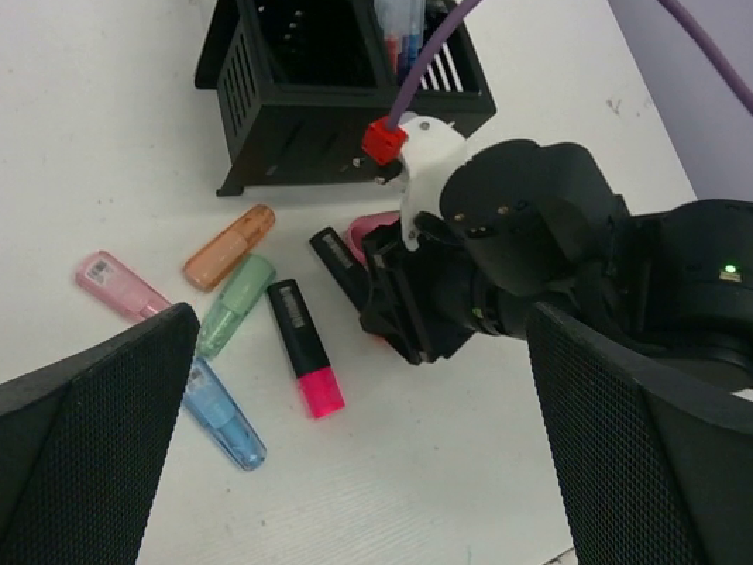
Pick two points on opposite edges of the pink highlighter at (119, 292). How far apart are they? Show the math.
True size ≈ 2.5 cm
Opposite edges: (109, 305), (133, 274)
Size in pixels = sqrt((133 - 109)^2 + (305 - 274)^2) = 39 px
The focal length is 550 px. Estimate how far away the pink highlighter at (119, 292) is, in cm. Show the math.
Depth = focal length * true size / size in pixels = 550 * 2.5 / 39 = 35.3 cm
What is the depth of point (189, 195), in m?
0.422
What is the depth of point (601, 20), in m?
0.801
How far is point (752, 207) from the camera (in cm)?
24.8
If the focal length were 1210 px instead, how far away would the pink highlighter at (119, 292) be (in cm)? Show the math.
Depth = focal length * true size / size in pixels = 1210 * 2.5 / 39 = 77.6 cm
